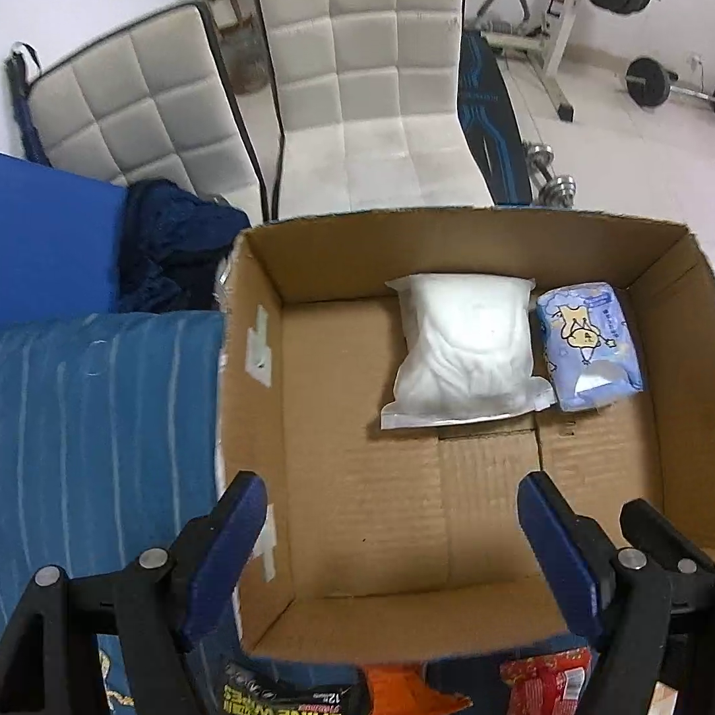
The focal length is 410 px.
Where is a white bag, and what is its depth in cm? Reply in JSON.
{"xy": [466, 368], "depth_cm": 26.1}
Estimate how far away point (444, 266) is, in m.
0.286
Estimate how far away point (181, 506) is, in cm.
28.2
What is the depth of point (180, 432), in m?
0.298
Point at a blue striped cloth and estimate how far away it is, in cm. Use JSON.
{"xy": [62, 442], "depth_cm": 28.0}
